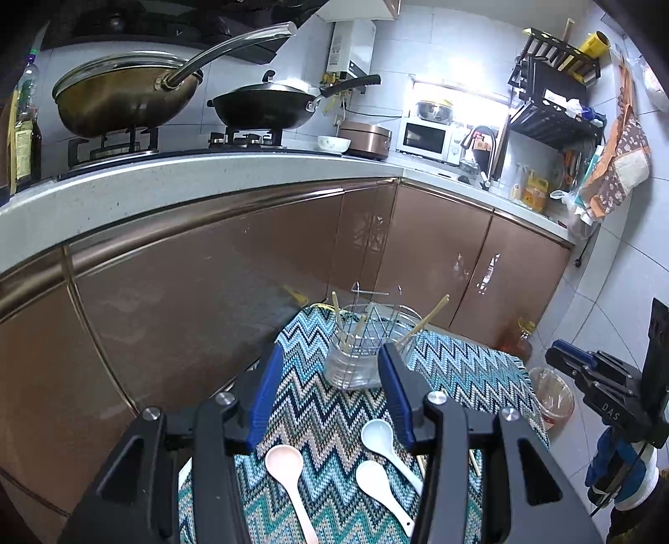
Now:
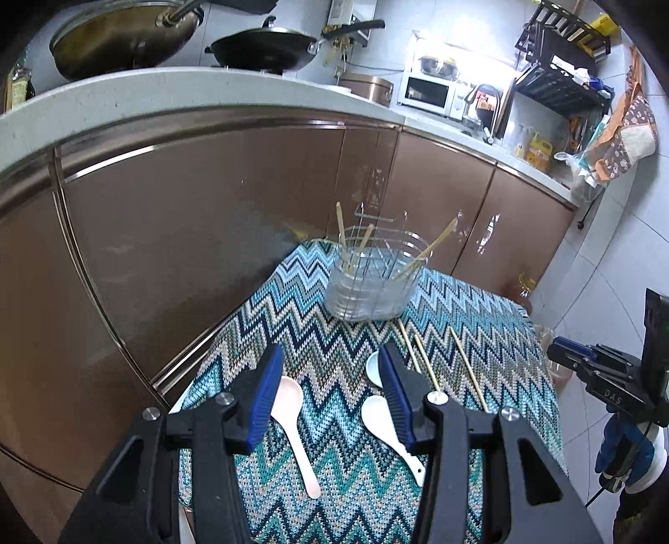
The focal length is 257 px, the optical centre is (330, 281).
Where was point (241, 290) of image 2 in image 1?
[244, 356]
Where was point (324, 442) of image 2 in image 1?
[322, 500]
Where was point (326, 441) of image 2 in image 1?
[324, 499]
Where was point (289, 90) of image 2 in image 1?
[286, 167]
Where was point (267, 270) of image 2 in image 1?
[269, 337]
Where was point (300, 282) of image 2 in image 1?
[300, 351]
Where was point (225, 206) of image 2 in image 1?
[229, 287]
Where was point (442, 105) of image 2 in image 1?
[439, 150]
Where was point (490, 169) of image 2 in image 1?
[487, 216]
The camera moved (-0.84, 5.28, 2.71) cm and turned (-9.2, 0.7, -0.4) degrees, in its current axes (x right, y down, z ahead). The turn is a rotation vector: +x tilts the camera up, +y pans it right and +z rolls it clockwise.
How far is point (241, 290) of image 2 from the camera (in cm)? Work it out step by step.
In image 1: (244, 356)
Lens distortion: too large to triangulate
Depth ≈ 43.7 cm
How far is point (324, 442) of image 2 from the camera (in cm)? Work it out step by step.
In image 1: (322, 500)
Lens distortion: too large to triangulate
Depth ≈ 25.1 cm
